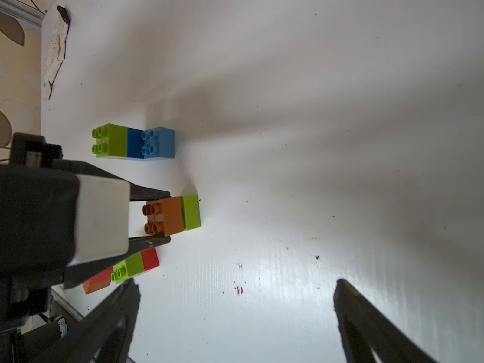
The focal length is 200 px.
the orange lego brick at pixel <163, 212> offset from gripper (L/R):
left by 0.06 m
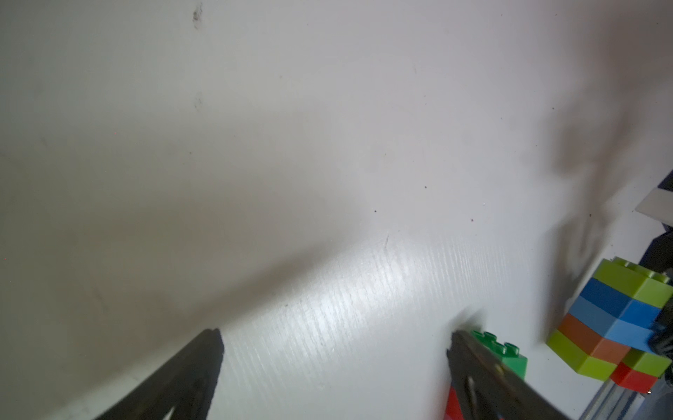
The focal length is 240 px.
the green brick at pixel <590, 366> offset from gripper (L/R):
right by 0.23 m
